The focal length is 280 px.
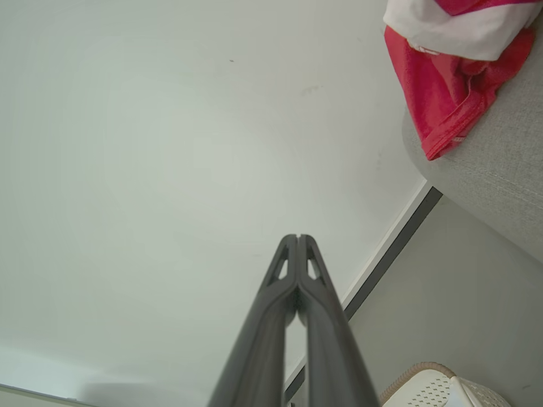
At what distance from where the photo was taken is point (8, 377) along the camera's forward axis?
3.026 ft

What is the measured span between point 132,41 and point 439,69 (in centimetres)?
55.9

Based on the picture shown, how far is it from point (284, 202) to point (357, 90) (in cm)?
30.4

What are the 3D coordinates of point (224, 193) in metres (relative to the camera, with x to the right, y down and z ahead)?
(-0.115, -0.024, 0.689)

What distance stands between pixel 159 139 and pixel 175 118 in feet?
0.188

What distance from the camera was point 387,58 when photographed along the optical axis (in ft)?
1.890

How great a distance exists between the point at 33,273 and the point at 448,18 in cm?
100.5

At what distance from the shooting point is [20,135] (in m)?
0.629

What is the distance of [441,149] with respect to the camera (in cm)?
26.8

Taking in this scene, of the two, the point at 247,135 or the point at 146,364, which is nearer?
the point at 247,135

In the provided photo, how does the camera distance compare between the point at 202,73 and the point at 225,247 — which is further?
the point at 225,247

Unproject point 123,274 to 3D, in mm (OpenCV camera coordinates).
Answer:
(-403, 194, 776)

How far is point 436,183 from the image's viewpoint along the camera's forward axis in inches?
13.62

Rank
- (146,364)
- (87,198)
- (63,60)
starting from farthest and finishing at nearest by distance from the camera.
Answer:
(146,364)
(87,198)
(63,60)

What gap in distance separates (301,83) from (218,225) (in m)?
0.388

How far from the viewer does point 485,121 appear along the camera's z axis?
0.225 m

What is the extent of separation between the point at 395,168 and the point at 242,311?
1.971 feet

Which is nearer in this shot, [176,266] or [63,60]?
[63,60]

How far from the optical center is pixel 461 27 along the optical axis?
183 millimetres

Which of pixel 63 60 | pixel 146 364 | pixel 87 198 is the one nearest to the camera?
pixel 63 60

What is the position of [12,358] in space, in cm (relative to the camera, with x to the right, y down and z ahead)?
(-83.5, 49.7, 88.9)

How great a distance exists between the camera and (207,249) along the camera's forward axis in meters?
0.750

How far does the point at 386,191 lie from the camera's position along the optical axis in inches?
27.40
